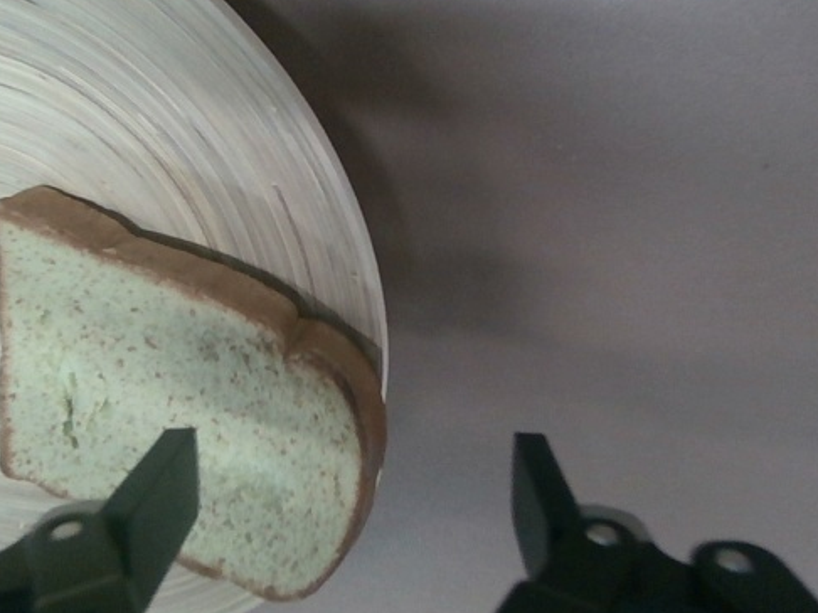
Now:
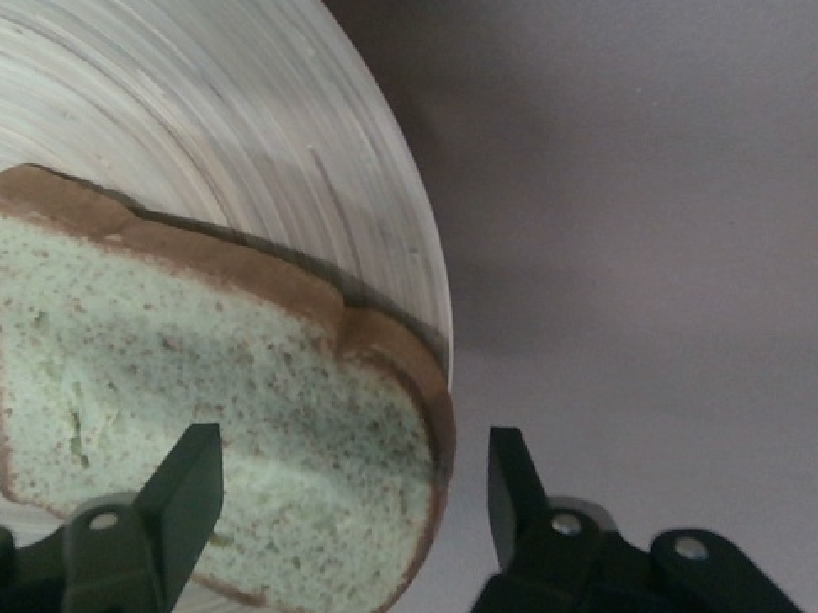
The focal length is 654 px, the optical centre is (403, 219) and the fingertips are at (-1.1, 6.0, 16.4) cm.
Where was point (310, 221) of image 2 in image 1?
[274, 245]
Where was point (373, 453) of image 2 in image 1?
[313, 441]
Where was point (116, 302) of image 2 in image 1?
[109, 305]
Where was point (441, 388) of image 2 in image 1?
[373, 389]
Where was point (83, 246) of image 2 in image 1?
[84, 257]
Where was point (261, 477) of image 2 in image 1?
[222, 460]
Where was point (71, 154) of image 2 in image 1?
[80, 178]
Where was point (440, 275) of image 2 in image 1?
[376, 295]
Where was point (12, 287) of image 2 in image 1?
[23, 288]
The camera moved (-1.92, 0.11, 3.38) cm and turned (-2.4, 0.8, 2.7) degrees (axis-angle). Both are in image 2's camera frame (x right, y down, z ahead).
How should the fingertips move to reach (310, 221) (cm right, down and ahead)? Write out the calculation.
In image 1: (274, 245)
Lens distortion: small
Corrected for the turn = (274, 245) rotated by (2.4, -0.8, -2.7) degrees = (265, 224)
Disparity in x = 265 - 310 = -45 px
Pixels from centre = 265 - 403 = -138 px
Depth = (focal length * move right - pixels from centre * move ahead) / disparity = (654 * (-1.92) - (-138) * 3.38) / (-45) = (-1255.68 - (-466.44)) / (-45) = -789.24 / (-45) = 17.5 cm
Right of the camera = (x - centre x) * depth / focal length = (310 - 403) * 17.5 / 654 = -2.5 cm
Down from the camera = (y - centre y) * depth / focal length = (221 - 219) * 17.5 / 654 = 0.1 cm
From the fingertips = (right, down, depth) - fingertips = (-2.5, 0.1, 17.5) - (-1.1, 6.0, 16.4) = (-1.4, -5.9, 1.1) cm
Between the fingers? no
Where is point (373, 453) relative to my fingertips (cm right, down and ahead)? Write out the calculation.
In image 1: (313, 441)
Lens distortion: small
Corrected for the turn = (313, 441) rotated by (2.4, -0.8, -2.7) degrees = (315, 415)
Disparity in x = 315 - 373 = -58 px
Pixels from centre = 315 - 403 = -88 px
Depth = (focal length * move right - pixels from centre * move ahead) / disparity = (654 * (-1.92) - (-88) * 3.38) / (-58) = (-1255.68 - (-297.44)) / (-58) = -958.24 / (-58) = 16.5 cm
Right of the camera = (x - centre x) * depth / focal length = (373 - 403) * 16.5 / 654 = -0.8 cm
Down from the camera = (y - centre y) * depth / focal length = (453 - 219) * 16.5 / 654 = 5.9 cm
From the fingertips = (right, down, depth) - fingertips = (-0.8, 5.9, 16.5) - (-1.1, 6.0, 16.4) = (0.3, -0.1, 0.1) cm
Between the fingers? yes
